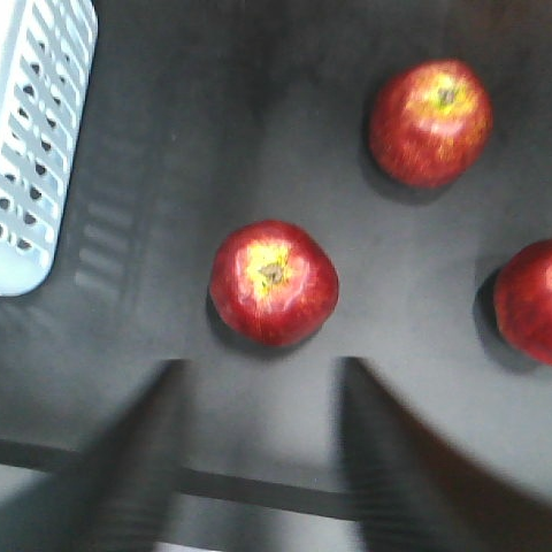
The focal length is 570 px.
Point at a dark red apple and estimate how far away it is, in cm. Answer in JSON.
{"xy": [275, 286], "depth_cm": 30.4}
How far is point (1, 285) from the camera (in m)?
0.35
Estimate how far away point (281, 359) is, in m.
0.37
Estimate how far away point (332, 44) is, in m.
0.42
